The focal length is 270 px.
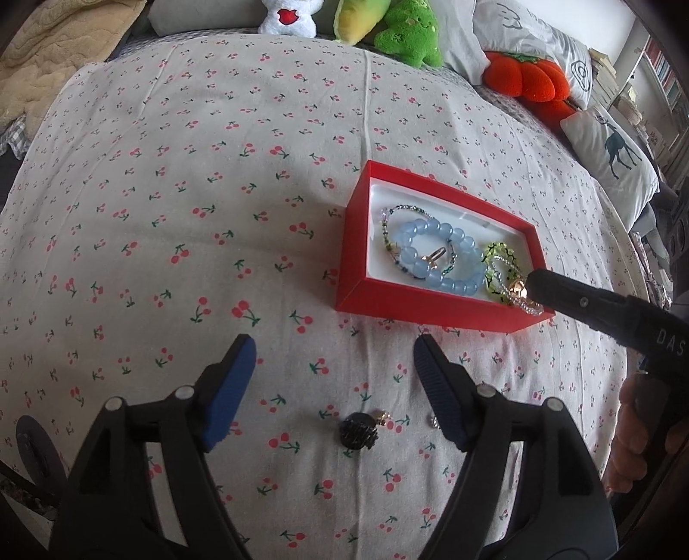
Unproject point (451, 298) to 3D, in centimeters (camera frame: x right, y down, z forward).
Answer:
(6.9, 1.6, 14.4)

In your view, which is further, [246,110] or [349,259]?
[246,110]

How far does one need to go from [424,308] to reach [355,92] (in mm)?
282

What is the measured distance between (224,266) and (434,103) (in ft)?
1.14

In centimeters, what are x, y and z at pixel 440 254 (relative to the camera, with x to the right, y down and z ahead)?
(7.7, -1.2, 17.9)

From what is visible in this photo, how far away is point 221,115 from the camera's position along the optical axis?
233 millimetres

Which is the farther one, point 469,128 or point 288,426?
point 469,128

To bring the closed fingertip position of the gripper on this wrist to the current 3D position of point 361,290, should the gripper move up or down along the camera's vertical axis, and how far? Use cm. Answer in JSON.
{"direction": "up", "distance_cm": 2.5}

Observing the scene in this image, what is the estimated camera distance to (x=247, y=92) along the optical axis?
252mm

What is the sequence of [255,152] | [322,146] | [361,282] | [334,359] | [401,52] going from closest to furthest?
[361,282], [334,359], [255,152], [322,146], [401,52]

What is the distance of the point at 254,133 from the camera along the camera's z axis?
0.746ft

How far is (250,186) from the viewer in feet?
0.67

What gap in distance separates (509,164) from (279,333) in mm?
412

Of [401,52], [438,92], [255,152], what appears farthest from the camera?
[401,52]

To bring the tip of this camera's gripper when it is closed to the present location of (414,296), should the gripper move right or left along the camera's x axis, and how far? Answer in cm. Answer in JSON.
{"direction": "right", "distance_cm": 4.7}

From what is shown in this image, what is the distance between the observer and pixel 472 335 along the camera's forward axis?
19.5cm

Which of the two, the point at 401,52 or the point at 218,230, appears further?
the point at 401,52

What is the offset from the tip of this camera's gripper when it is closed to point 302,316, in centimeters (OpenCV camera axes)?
(-1.9, -0.6, 3.7)

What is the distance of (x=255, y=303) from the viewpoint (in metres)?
0.16

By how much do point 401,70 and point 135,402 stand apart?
0.49 metres

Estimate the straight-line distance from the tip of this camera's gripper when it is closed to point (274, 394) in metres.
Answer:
0.05

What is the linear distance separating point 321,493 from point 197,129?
32.5cm

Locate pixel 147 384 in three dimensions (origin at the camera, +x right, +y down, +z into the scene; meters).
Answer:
(-0.114, 0.069, 0.123)

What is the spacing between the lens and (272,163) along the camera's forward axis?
0.711ft

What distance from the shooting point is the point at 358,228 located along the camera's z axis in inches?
6.40

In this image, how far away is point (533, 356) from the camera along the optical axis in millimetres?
194

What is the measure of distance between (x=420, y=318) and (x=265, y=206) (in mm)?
143
